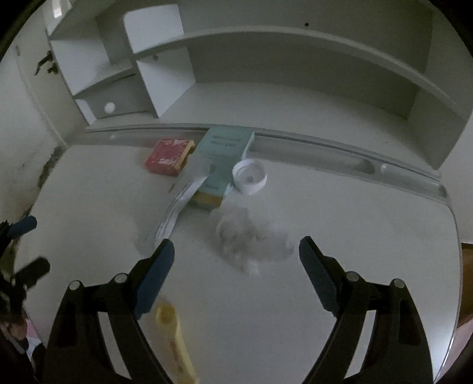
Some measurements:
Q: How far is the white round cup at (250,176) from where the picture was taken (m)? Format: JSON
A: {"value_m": 0.160}
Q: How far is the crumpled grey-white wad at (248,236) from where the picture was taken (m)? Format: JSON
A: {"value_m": 0.142}
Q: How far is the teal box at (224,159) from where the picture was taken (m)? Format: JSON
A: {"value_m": 0.173}
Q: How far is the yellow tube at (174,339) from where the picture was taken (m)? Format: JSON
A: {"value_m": 0.093}
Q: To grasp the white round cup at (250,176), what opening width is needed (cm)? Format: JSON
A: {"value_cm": 3.0}
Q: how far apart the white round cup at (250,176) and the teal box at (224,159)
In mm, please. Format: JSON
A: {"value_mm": 32}
